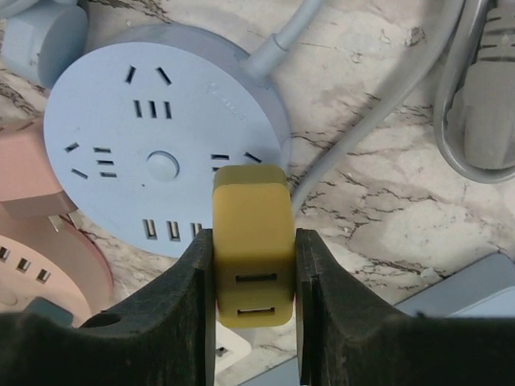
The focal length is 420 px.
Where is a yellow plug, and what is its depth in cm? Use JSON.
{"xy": [253, 220], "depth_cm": 13.4}
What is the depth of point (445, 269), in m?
0.23
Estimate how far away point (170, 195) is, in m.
0.19
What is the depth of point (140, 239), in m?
0.21
